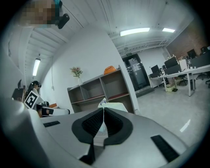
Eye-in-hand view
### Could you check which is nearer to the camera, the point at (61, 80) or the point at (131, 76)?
Going with the point at (61, 80).

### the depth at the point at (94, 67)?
73.3cm from the camera.

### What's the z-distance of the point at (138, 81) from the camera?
Approximately 299.1cm.

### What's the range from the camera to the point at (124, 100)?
Roughly 61.9cm.

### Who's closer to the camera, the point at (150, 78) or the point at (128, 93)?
The point at (128, 93), by the look of it.

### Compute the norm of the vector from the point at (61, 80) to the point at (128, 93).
I'd say 135.9cm.

